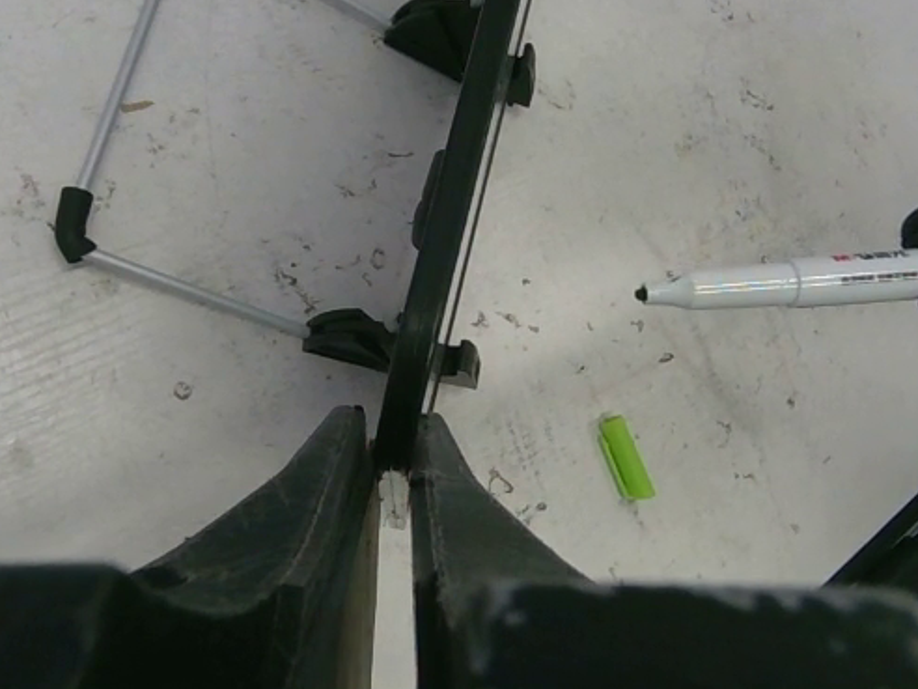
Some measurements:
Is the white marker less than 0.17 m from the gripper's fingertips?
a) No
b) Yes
b) Yes
